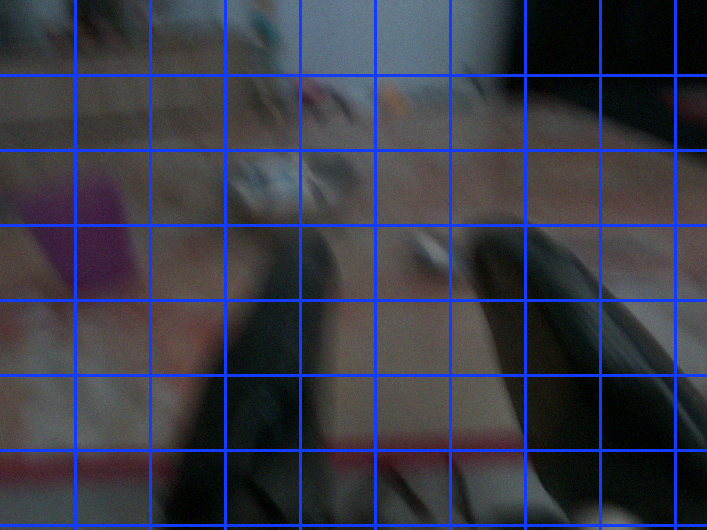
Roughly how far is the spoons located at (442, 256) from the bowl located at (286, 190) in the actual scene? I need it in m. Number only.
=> 0.211
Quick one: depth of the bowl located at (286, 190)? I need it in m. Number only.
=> 0.483
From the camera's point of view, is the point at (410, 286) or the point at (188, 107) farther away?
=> point at (188, 107)
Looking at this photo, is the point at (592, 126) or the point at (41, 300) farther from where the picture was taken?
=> point at (592, 126)
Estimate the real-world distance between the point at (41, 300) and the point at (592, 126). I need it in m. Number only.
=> 0.834
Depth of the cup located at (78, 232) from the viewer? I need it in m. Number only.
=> 0.330
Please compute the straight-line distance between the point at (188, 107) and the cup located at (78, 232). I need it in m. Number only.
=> 0.848
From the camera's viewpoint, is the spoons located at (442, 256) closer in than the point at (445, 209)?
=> Yes.
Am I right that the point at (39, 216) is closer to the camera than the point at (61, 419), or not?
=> No.
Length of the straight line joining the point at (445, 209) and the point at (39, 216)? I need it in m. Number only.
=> 0.359
